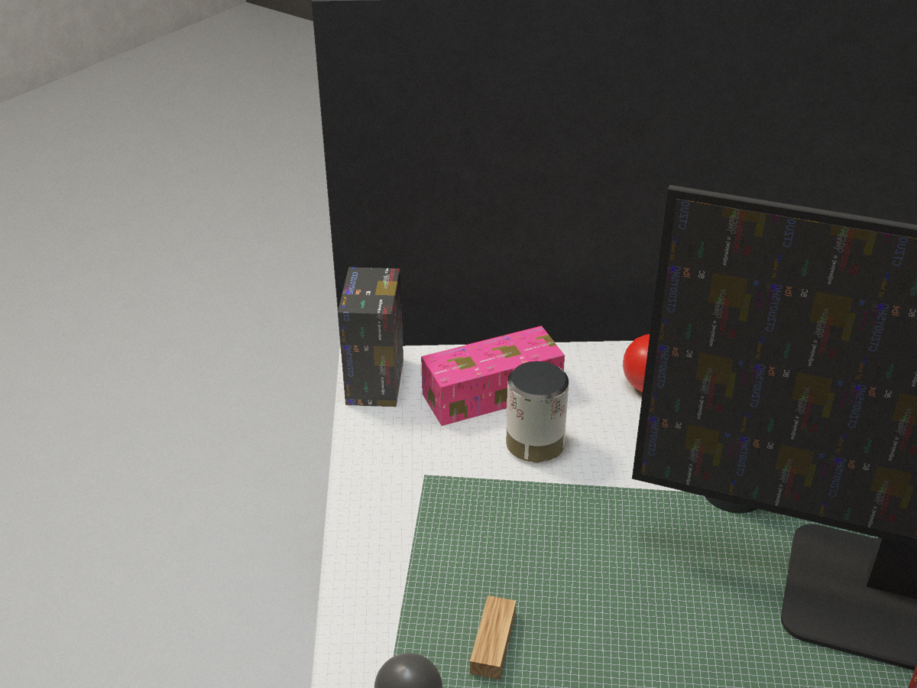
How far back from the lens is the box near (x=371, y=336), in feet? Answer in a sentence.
I'd estimate 4.6 ft.
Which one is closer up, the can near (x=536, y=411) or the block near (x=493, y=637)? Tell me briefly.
The block, by the look of it.
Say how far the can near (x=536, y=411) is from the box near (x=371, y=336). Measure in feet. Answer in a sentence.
I get 0.8 ft.
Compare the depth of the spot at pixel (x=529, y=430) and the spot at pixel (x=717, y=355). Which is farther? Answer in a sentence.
The spot at pixel (x=529, y=430) is more distant.
